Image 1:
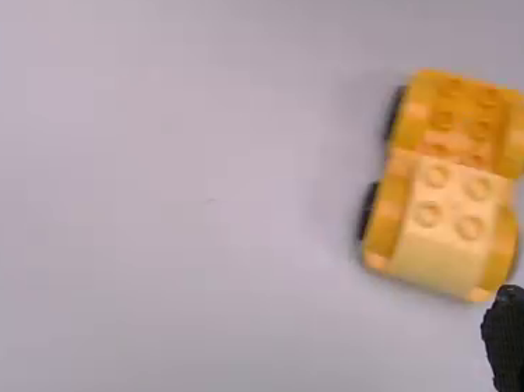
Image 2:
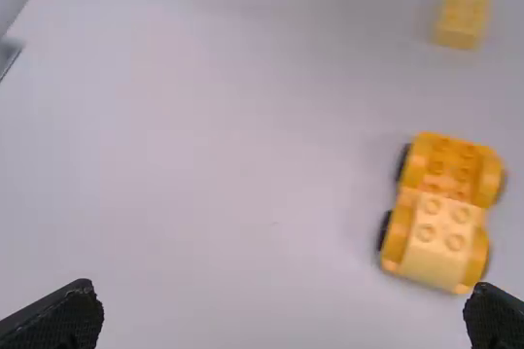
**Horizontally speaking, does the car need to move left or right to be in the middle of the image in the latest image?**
left

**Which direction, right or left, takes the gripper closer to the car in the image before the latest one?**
right

